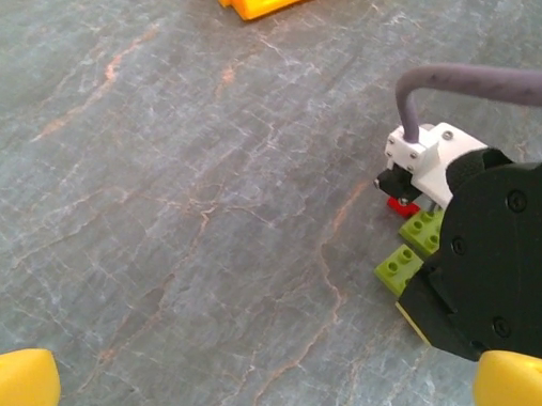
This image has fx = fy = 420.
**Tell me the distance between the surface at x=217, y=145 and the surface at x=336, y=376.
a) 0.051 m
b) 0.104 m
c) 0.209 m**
c) 0.209 m

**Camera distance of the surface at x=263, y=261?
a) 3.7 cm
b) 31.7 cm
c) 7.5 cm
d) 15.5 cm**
b) 31.7 cm

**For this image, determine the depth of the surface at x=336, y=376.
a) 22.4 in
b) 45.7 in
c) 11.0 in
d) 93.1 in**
c) 11.0 in

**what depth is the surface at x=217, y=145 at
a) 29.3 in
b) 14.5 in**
b) 14.5 in

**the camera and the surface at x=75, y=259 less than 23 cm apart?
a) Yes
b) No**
b) No

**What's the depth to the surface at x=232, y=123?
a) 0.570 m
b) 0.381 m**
b) 0.381 m

